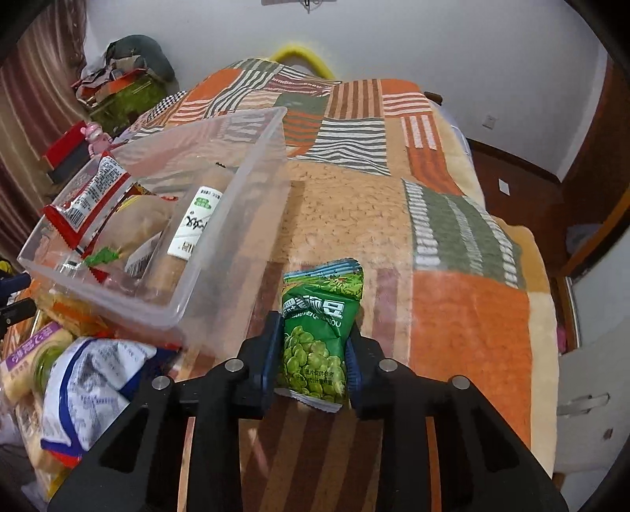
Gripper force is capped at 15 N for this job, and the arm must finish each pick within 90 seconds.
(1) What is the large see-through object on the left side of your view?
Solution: A clear plastic bin
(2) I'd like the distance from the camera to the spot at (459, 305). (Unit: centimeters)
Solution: 11.5
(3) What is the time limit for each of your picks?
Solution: 90 seconds
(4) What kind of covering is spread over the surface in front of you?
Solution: A patchwork-patterned cloth
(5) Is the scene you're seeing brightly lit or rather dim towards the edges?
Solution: Rather dim towards the edges
